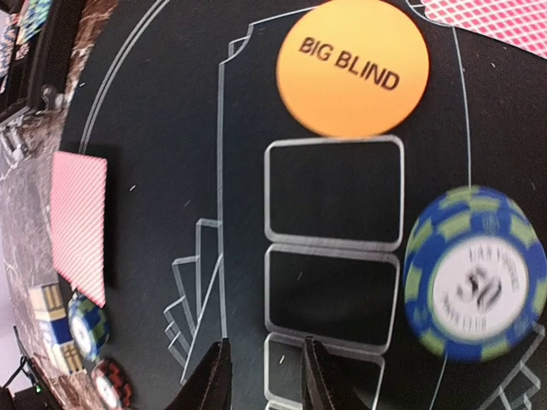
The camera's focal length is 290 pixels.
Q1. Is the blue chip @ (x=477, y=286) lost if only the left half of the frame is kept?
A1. Yes.

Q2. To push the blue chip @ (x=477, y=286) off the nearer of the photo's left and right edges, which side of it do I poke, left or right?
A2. Left.

